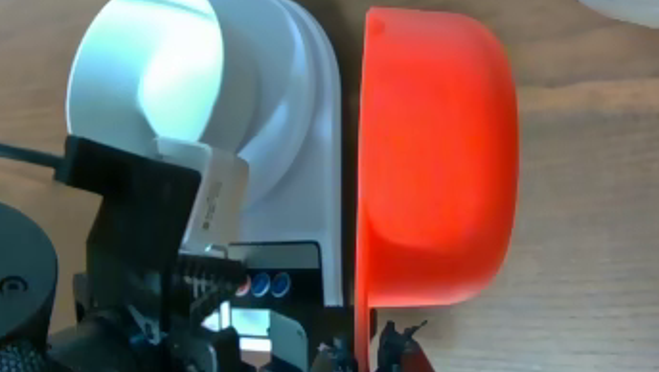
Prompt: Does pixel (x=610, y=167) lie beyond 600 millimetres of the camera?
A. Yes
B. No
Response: B

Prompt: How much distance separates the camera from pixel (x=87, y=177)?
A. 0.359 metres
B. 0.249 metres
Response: B

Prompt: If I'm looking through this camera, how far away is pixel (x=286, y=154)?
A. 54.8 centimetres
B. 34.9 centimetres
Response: B

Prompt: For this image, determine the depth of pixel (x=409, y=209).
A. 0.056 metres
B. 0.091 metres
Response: B

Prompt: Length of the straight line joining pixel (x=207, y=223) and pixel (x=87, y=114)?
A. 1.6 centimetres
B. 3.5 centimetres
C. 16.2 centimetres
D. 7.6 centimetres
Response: C

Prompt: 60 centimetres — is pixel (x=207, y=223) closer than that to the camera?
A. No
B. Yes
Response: B

